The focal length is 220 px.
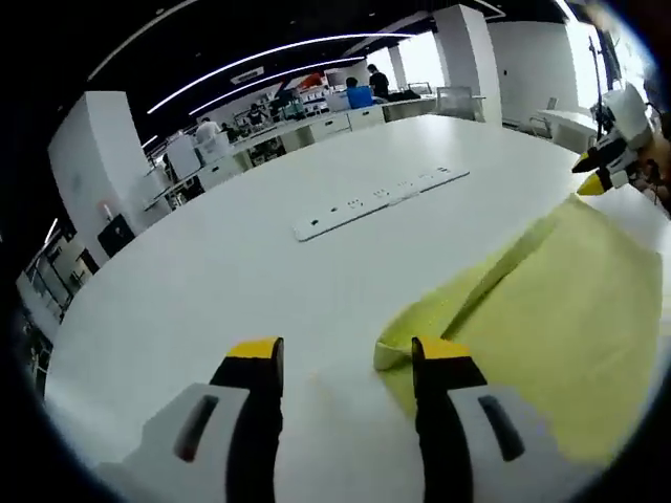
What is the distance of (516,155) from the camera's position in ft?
1.13

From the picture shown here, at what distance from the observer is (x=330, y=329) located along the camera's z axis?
16.9 cm

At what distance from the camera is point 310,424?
0.359 ft

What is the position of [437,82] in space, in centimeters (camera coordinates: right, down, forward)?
(204.5, -367.6, 359.2)

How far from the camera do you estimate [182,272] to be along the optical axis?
30.3cm

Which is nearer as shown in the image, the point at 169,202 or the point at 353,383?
the point at 353,383

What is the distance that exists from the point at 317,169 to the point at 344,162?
0.07 metres

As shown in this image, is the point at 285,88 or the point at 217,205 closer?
the point at 217,205

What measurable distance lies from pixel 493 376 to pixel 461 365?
5.5 cm

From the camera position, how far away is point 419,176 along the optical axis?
13.48 inches

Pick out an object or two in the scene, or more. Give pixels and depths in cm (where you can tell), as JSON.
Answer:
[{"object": "white table", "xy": [231, 272], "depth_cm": 26.5}, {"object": "pale yellow garment", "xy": [556, 335]}, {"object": "flat white socket strip", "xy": [377, 199], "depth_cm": 31.2}]

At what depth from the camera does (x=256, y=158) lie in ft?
13.20

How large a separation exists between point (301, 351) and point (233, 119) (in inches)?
256.91

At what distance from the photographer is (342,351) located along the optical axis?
0.495 feet

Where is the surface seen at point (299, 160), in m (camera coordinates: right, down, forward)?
(-0.140, -0.263, 0.626)

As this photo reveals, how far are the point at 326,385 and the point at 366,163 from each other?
42.2cm

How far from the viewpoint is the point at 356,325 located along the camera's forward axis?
0.545 ft

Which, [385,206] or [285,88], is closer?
[385,206]
